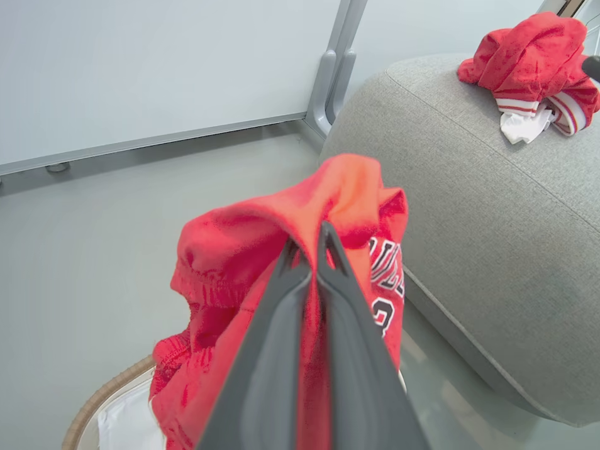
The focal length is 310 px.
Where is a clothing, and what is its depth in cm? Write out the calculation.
Position in the image: (525, 65)
Endpoints: (479, 45), (595, 85)
Size in pixels = √((595 - 479)² + (85 - 45)²) = 123 px
Actual size ≈ 13.8 cm
Distance = focal length · actual size / size in pixels = 310 · 13.8 / 123 = 34.8 cm
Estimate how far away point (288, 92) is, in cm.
70.7
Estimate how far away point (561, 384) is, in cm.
35.6
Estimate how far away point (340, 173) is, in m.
0.120
